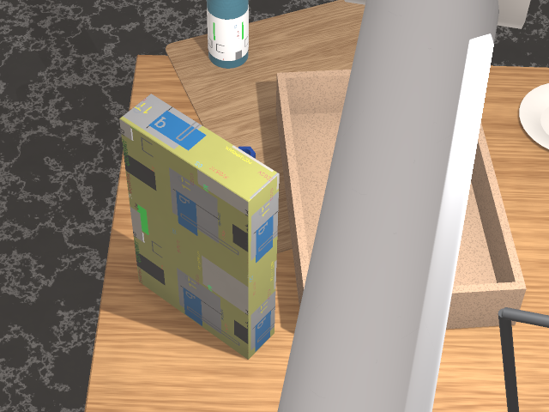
**Question:** Is the camera more than 2 feet away from the box at 202,223?
a) No b) Yes
**Answer:** b

**Question:** What is the distance between the camera and pixel 408,21?
a) 2.1 feet b) 1.0 feet
**Answer:** a

**Question:** Quick sanity check: pixel 482,243 more than 2.3 feet out from the camera?
a) No b) Yes
**Answer:** b

**Question:** What distance separates pixel 527,215 from the camera?
a) 2.1 feet b) 3.3 feet c) 5.1 feet
**Answer:** c

**Question:** How do pixel 479,272 and pixel 437,94 compare, which is closer to the camera?
a) pixel 479,272 b) pixel 437,94
**Answer:** b

**Question:** I want to know how far pixel 202,21 is from the camera.
a) 6.2 feet b) 9.4 feet c) 14.3 feet d) 4.1 feet
**Answer:** b

**Question:** Need depth of pixel 207,267 from the camera.
a) 4.3 feet b) 3.1 feet c) 6.1 feet
**Answer:** a

